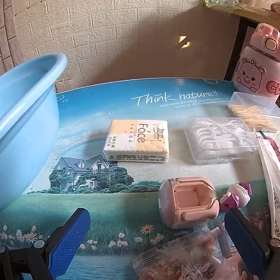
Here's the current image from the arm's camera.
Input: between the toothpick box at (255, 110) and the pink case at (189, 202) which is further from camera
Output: toothpick box
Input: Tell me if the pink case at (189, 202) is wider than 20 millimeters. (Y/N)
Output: Y
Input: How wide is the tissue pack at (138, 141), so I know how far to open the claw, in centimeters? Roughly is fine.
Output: 6
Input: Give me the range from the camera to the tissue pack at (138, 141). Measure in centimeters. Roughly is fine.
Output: 15
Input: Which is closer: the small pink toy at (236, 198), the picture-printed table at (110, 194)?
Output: small pink toy
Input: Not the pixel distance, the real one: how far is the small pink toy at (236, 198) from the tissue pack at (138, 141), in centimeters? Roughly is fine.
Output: 10
